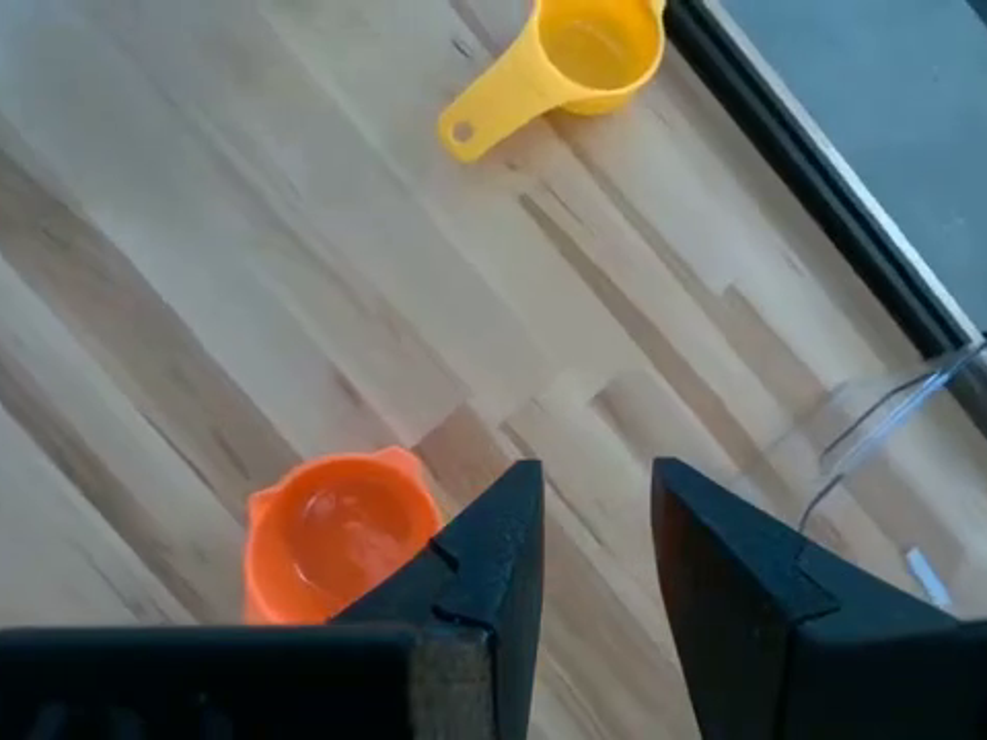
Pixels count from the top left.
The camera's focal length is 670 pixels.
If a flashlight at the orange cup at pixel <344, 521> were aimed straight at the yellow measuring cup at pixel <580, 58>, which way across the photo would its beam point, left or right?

right

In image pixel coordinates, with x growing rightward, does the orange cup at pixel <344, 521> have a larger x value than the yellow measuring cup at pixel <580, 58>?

no

